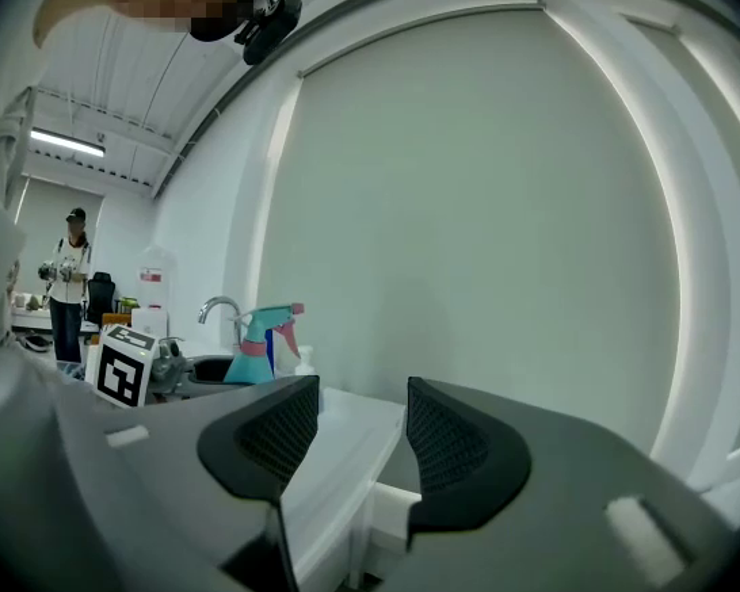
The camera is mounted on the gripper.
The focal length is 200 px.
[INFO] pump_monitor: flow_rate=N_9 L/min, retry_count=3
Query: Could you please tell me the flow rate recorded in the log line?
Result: The recorded flow rate is N_9 L/min.
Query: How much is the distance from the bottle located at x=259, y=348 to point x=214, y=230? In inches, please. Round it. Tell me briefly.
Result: Close to 37 inches.
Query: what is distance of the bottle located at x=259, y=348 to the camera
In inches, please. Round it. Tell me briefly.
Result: 9 inches or so.
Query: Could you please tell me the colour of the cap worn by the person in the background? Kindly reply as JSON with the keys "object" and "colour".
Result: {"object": "cap", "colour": "black"}
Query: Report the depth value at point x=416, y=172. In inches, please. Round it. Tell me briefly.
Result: Approximately 22 inches.
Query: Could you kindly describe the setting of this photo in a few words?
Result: An indoor room with white walls
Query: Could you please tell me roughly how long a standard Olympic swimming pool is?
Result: A standard Olympic swimming pool is 50 metres long.
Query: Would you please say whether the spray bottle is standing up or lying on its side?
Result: Standing upright
